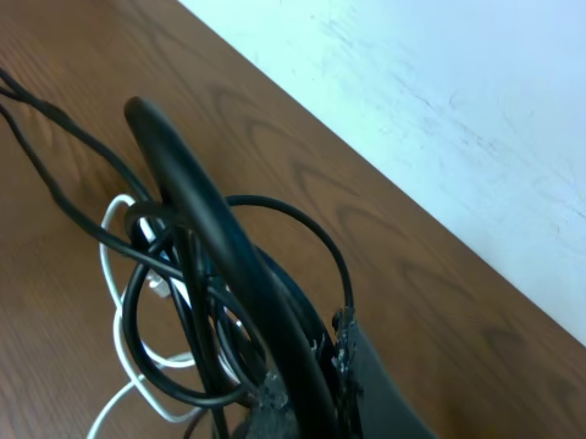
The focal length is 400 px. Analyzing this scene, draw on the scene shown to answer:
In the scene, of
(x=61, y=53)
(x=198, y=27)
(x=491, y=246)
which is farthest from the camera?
(x=198, y=27)

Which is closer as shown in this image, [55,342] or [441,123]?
[55,342]

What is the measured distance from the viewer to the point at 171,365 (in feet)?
1.25

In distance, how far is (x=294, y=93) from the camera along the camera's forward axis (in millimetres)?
657

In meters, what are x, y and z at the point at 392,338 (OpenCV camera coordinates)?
(0.113, 0.135, 0.443)

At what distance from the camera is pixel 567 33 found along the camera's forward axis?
1.138ft

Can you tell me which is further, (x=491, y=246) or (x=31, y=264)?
(x=491, y=246)

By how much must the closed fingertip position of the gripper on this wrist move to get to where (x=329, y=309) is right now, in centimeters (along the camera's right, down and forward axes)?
(3.6, 6.8, 35.7)

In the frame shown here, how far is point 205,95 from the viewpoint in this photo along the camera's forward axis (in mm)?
630

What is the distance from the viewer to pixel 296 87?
649mm

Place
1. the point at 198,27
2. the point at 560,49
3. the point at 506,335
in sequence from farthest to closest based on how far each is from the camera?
the point at 198,27 > the point at 506,335 > the point at 560,49

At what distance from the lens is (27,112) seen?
1.786 feet

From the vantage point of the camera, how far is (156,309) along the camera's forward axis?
419mm

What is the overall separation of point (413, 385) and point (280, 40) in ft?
1.73

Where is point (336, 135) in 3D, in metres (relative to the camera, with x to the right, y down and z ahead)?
(0.070, -0.134, 0.631)

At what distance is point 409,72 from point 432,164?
4.84 inches

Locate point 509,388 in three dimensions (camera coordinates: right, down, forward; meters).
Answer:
(0.245, 0.191, 0.430)

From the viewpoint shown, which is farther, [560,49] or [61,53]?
[61,53]

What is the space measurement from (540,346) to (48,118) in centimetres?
69.9

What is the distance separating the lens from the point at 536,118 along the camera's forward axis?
0.40 meters

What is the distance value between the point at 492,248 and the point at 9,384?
547 mm

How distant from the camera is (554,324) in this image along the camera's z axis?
0.49 m

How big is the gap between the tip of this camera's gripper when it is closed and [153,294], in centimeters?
36.9

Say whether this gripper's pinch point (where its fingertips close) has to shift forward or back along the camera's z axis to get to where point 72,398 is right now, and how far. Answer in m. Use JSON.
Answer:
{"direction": "forward", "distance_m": 0.265}

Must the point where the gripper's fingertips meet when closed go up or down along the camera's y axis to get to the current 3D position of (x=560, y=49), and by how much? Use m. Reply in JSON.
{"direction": "up", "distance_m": 0.196}

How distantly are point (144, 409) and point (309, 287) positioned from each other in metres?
0.20

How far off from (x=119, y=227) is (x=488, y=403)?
1.498 feet
